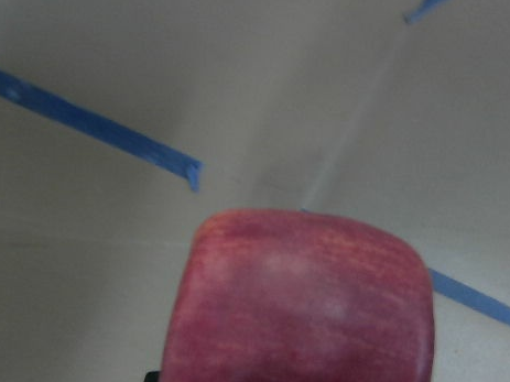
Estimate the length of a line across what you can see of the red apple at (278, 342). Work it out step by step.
True span ~ 6.6 cm
Edge pixels: (167, 335), (432, 354)
Apparent span = sqrt((432 - 167)**2 + (354 - 335)**2) = 266 px
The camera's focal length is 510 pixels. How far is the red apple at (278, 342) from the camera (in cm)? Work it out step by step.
Distance from the camera = focal length * true span / apparent span = 510 * 6.6 / 266 = 12.7 cm
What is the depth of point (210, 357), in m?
0.12
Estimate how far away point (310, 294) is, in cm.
12.3
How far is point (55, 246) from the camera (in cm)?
20.6
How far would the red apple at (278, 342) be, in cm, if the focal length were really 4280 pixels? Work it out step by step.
Distance from the camera = focal length * true span / apparent span = 4280 * 6.6 / 266 = 106.2 cm
